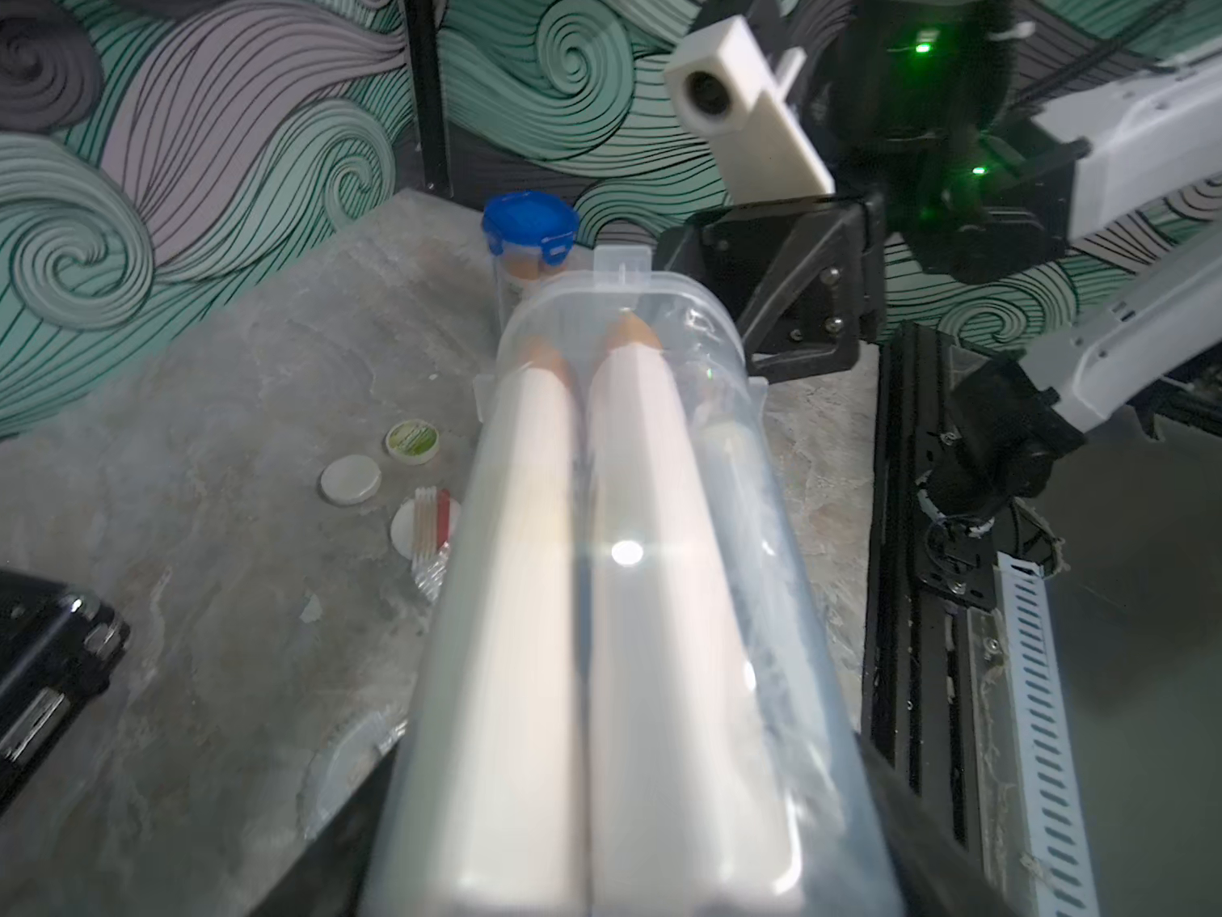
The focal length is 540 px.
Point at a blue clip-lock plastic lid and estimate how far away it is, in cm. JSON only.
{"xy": [526, 217], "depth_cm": 50.2}
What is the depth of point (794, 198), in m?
0.253
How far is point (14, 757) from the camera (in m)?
0.292
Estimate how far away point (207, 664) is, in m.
0.366
